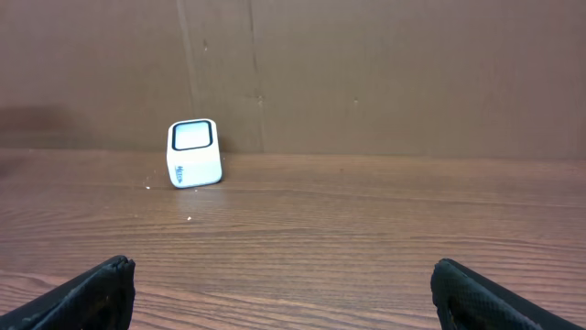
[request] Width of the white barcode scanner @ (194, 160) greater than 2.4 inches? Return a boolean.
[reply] True
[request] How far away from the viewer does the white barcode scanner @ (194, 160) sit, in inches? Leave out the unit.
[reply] 20.0
